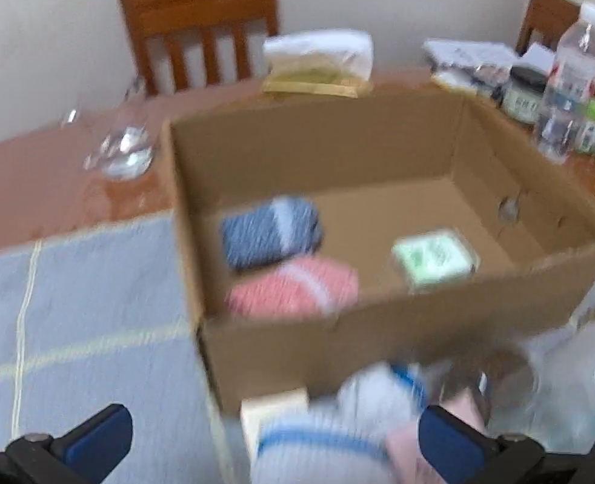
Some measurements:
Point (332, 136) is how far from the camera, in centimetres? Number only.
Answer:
40.0
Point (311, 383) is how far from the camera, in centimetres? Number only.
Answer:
25.0
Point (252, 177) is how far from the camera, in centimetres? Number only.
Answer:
40.4
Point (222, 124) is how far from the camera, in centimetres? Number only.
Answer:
36.0
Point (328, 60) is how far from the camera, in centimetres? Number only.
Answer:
51.0
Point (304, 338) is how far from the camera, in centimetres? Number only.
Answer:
21.4
